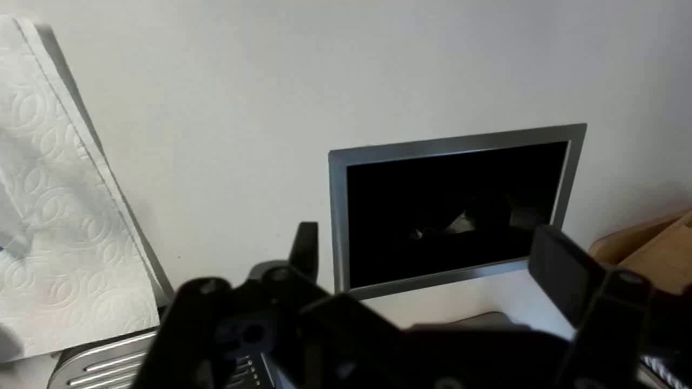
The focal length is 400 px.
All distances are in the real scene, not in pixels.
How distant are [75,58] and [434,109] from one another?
0.302 meters

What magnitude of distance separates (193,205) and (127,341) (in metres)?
0.143

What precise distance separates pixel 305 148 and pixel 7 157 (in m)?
0.235

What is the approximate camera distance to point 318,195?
15.59 inches

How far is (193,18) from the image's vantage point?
304 mm

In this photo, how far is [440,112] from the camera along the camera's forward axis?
387 millimetres

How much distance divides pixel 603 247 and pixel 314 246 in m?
0.518

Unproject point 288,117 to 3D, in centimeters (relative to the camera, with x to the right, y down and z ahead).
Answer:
(-5.4, -7.0, 35.4)

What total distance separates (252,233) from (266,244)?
0.020 meters

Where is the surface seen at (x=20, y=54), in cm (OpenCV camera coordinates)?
(-23.6, -10.2, 28.5)

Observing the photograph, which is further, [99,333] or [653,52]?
[653,52]

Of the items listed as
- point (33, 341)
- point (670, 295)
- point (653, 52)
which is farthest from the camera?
point (653, 52)

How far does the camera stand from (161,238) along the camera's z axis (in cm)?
37.5

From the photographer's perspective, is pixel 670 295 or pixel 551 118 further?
pixel 551 118

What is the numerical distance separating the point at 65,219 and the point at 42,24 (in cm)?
15.7

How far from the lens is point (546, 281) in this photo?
147mm

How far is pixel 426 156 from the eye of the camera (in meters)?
0.406

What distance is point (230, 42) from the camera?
1.042ft

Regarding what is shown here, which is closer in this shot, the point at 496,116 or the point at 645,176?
the point at 496,116

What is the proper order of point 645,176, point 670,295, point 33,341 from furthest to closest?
point 645,176 → point 33,341 → point 670,295

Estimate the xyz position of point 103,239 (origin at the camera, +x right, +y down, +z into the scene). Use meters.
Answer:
(-0.220, 0.039, 0.357)

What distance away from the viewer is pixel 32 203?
1.082 ft

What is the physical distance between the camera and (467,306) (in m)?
0.520
